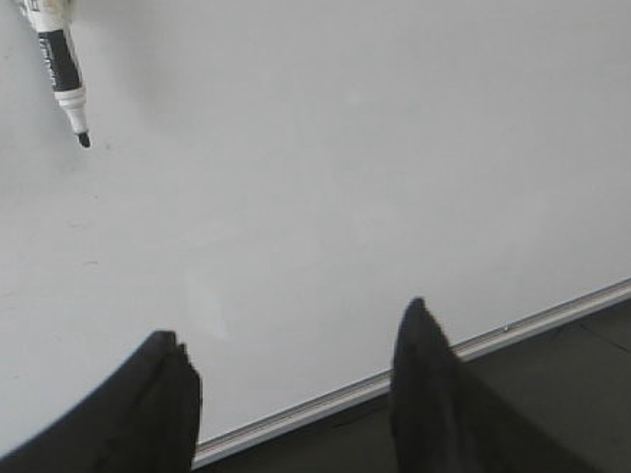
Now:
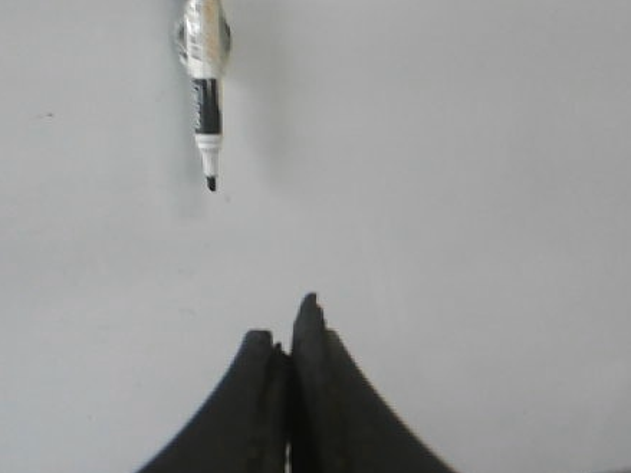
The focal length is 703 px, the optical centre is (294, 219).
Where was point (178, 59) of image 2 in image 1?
[18, 11]
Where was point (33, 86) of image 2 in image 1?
out of view
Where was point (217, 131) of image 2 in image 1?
[77, 85]
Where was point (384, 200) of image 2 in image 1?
[270, 120]
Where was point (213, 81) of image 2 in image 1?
[60, 32]
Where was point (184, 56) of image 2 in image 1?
[23, 8]
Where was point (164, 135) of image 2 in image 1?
[23, 93]
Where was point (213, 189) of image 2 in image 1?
[87, 144]
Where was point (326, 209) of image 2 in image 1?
[212, 138]
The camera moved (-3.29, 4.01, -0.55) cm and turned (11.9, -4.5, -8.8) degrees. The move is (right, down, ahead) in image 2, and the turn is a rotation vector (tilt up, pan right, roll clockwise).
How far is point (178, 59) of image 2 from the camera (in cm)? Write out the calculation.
Match in image 1: (18, 11)
Lens distortion: small
With the camera's turn undone = (18, 11) rotated by (-11.9, 4.5, 8.8) degrees = (112, 133)
Parallax in y = 133 − 59 = 74 px
Pixels from centre = 133 − 219 = -86 px
Depth = (focal length × move down − pixels from centre × move ahead) / parallax = (703 × 4.01 − (-86) × (-0.55)) / 74 = (2819.03 − 47.3) / 74 = 2771.73 / 74 = 37.5 cm
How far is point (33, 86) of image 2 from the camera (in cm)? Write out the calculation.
Match in image 1: out of view, so can't triangulate
Estimated depth ≈ 36.7 cm
